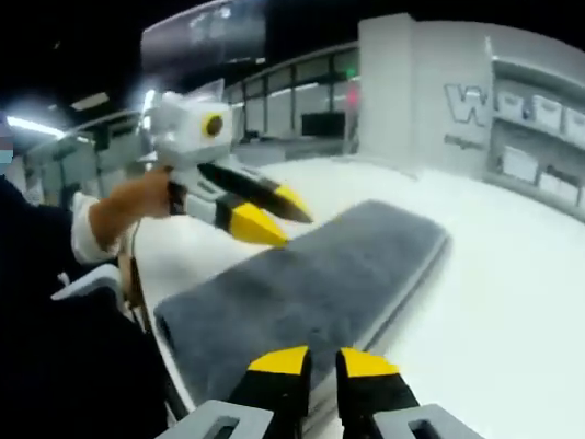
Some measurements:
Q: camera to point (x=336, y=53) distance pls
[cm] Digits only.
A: 327.5
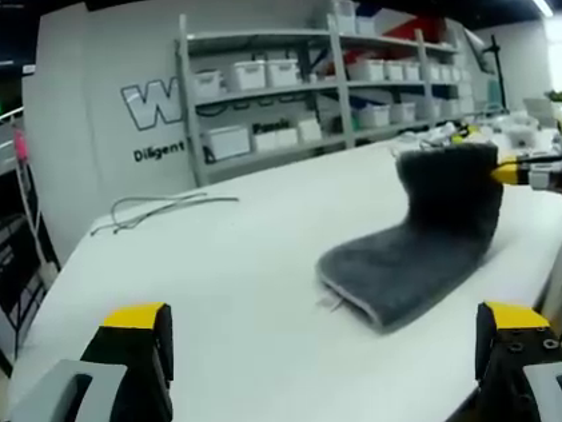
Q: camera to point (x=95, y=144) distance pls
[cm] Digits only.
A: 227.6
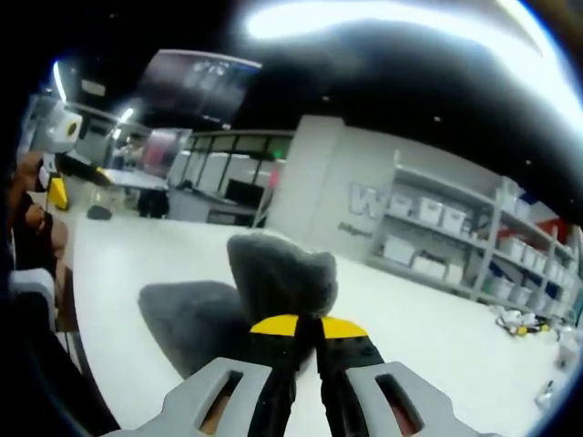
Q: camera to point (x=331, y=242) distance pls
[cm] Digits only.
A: 289.7
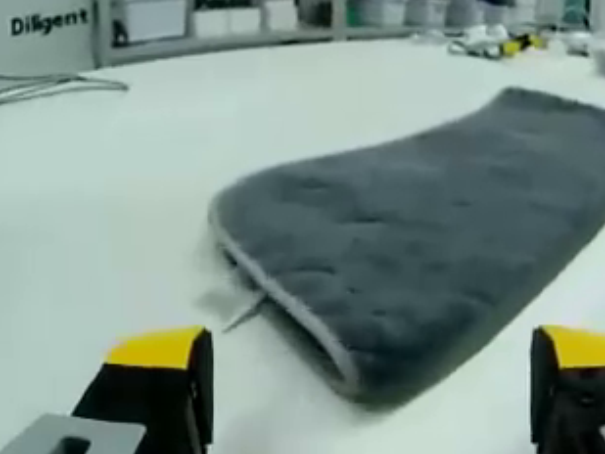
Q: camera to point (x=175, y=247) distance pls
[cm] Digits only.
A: 24.3
